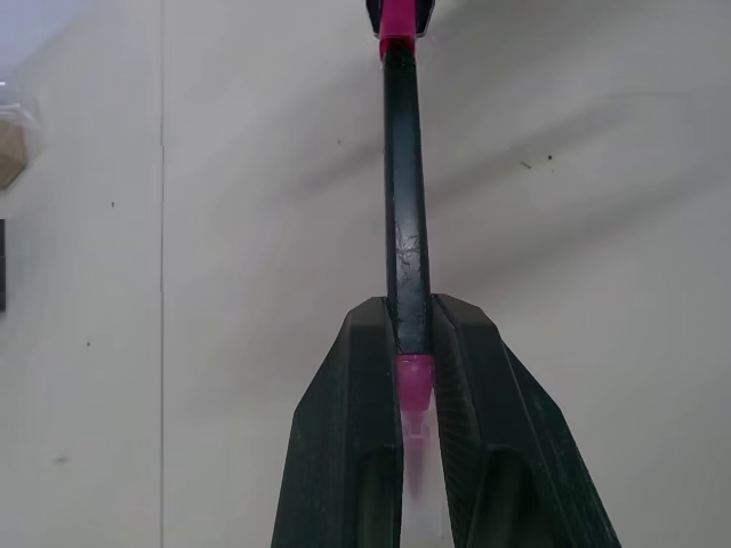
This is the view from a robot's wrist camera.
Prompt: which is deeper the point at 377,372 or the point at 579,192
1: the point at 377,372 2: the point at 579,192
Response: 2

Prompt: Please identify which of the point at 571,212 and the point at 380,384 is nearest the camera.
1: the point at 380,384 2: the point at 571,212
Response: 1

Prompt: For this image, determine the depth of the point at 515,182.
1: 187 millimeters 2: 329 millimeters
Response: 1

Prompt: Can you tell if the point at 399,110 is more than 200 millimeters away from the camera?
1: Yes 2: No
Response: 2

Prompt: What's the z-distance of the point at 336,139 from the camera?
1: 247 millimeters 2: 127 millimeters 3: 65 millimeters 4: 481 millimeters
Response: 1

